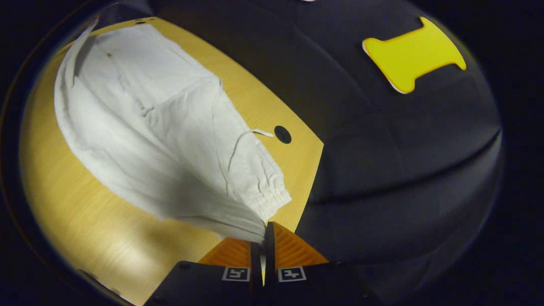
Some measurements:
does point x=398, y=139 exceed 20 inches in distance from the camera No
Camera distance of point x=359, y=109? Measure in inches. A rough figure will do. Around 13 inches
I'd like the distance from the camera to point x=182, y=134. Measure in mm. Around 223 millimetres
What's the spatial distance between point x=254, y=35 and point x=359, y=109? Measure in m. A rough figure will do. Around 0.34 metres
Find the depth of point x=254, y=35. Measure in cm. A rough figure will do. Around 30 centimetres
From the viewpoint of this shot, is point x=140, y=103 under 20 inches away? Yes
